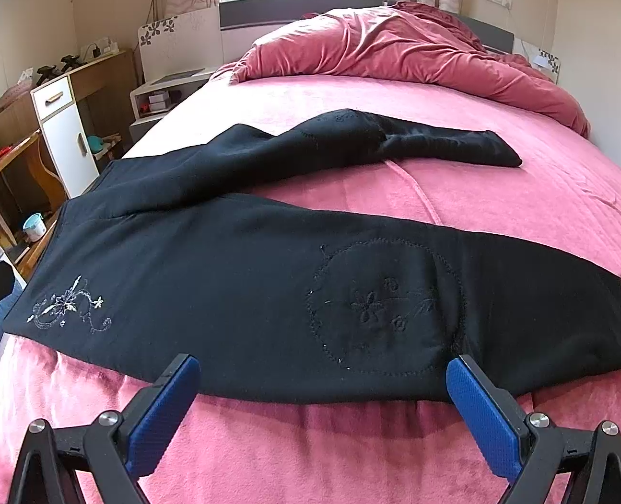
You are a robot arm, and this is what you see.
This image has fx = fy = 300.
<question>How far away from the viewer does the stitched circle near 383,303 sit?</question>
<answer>24.0 cm</answer>
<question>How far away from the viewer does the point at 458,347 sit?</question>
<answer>20.8 cm</answer>
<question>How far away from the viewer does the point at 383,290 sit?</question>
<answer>24.9 cm</answer>
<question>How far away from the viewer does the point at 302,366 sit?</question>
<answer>20.6 cm</answer>
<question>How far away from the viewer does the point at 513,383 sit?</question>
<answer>18.2 cm</answer>
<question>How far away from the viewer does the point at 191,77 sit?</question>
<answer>134.8 cm</answer>
